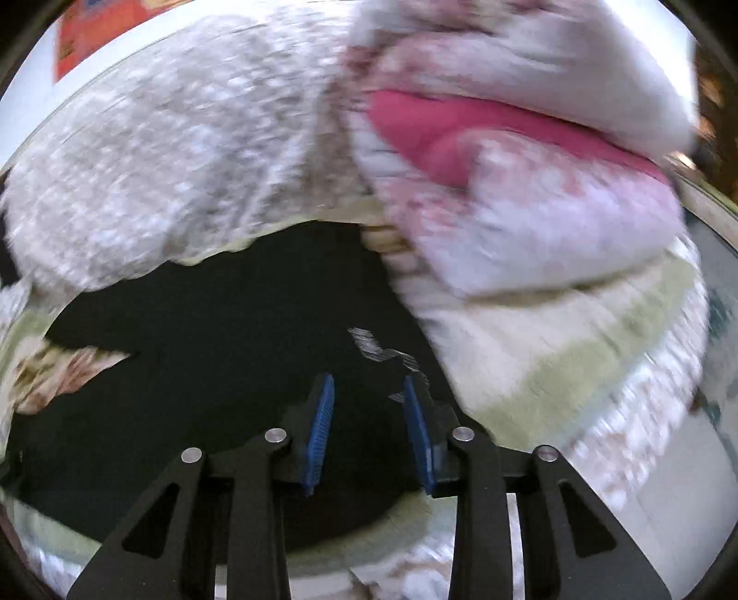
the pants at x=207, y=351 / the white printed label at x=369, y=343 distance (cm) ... 16.0
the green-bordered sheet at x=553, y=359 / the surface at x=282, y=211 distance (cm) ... 48.5
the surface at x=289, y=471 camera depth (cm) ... 6.6
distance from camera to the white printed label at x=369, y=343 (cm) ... 22.7
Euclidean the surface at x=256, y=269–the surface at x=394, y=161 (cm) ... 26.4
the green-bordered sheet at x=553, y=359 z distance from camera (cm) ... 19.0
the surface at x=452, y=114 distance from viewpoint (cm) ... 24.3
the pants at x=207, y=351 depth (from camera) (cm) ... 24.6
